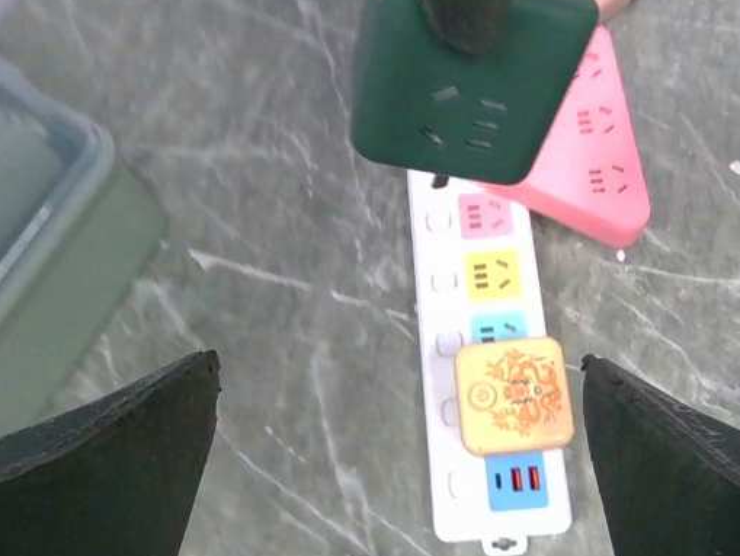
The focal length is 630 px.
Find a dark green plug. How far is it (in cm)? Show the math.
Pixel: (454, 111)
Edge pixels: (360, 34), (574, 72)
Apparent size = √((574 - 360)² + (72 - 34)²) = 217 px
True size ≈ 5.5 cm
Distance from the camera = focal length × true size / apparent size = 630 × 5.5 / 217 = 16.0 cm
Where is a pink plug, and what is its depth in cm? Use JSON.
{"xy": [582, 188], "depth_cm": 38.3}
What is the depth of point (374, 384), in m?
0.418
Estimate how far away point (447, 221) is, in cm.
41.6
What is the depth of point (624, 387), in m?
0.119
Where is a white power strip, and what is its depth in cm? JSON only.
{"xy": [470, 227], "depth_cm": 41.4}
